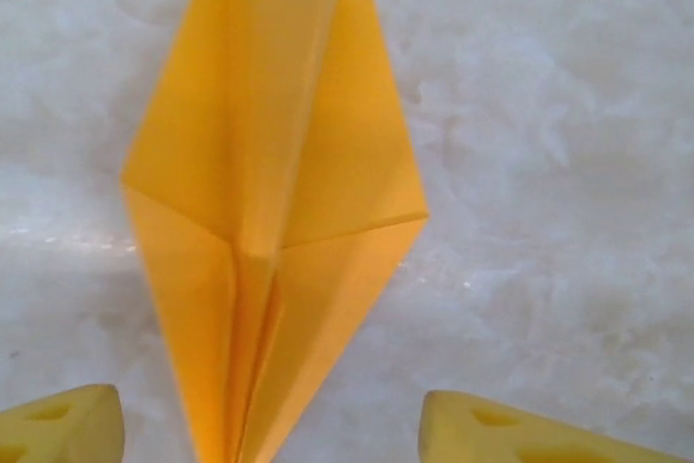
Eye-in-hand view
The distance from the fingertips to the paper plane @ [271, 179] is 10.4 cm.
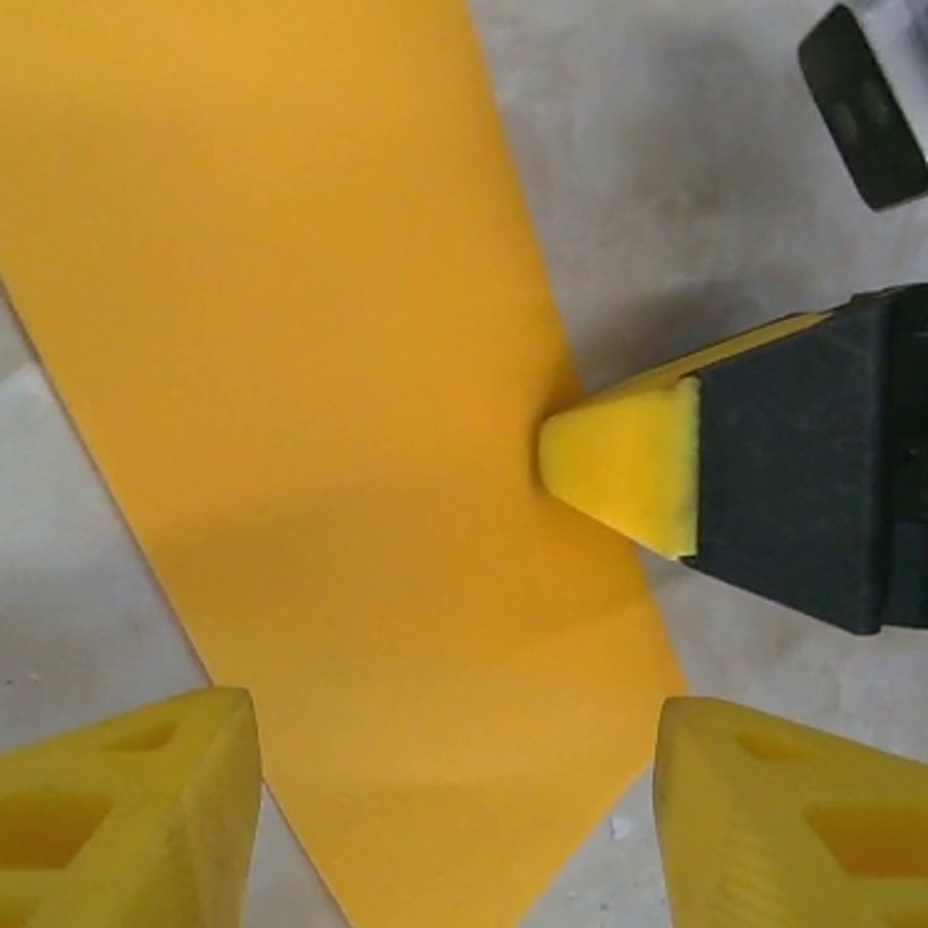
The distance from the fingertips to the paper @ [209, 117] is 10.8 cm.
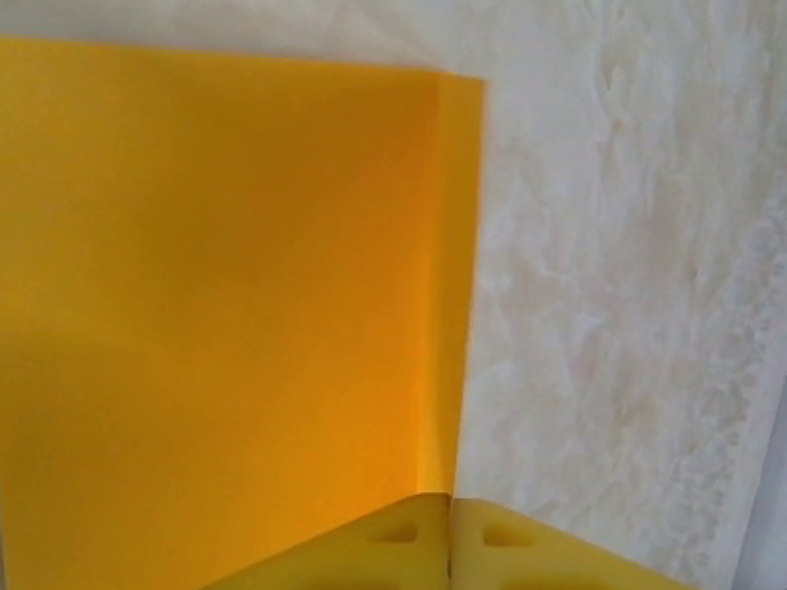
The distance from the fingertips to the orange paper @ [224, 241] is 5.6 cm.
